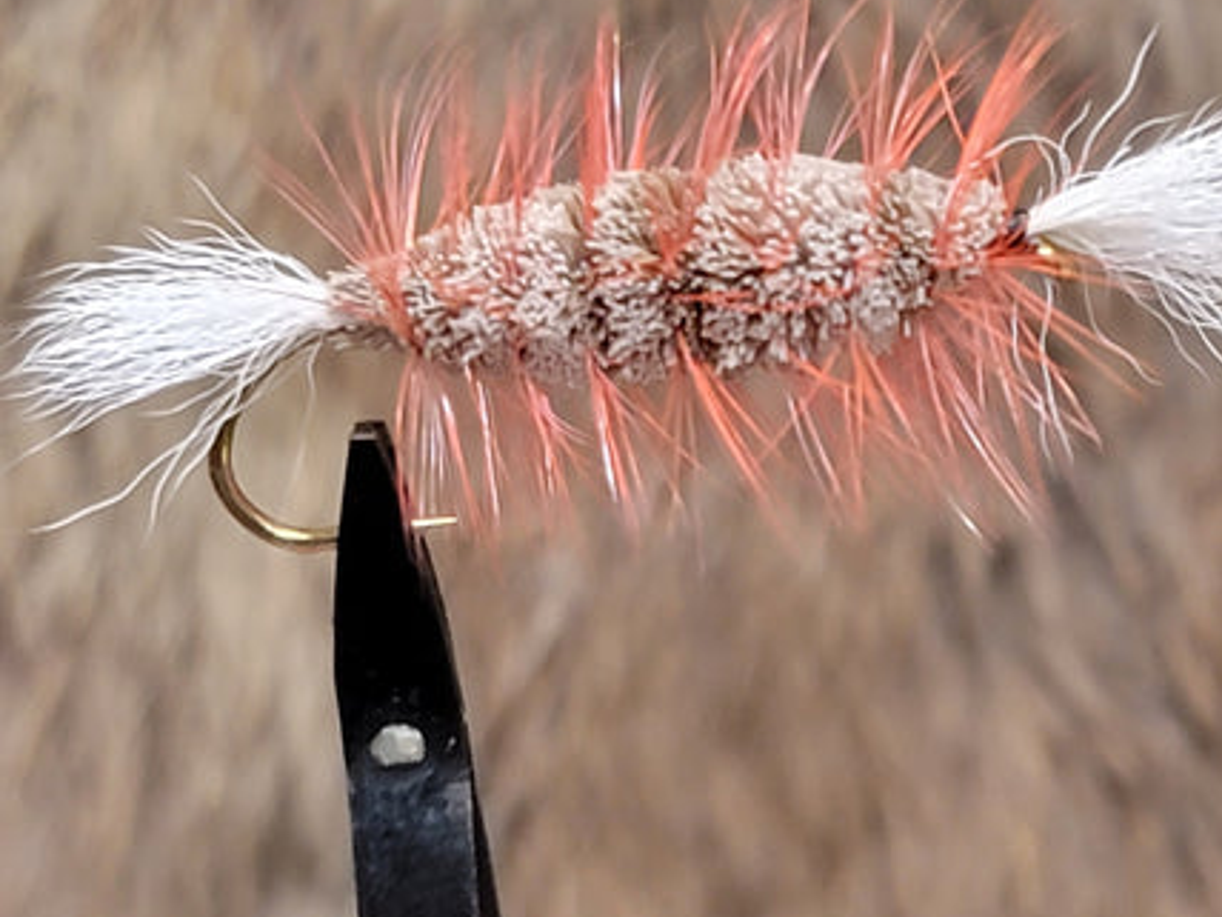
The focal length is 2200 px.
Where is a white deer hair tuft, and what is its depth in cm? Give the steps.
Pixel: (169, 338)
Opposite edges: (21, 392), (321, 281)
Size in the image = sqrt((321 - 21)^2 + (392 - 281)^2) = 320 px
Physical size: about 1.4 cm
Distance from the camera = focal length * physical size / size in the image = 2200 * 1.4 / 320 = 9.6 cm
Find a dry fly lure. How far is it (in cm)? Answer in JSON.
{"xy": [706, 284], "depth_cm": 8.8}
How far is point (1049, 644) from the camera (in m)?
0.098
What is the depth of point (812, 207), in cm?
8.8
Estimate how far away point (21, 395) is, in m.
0.100
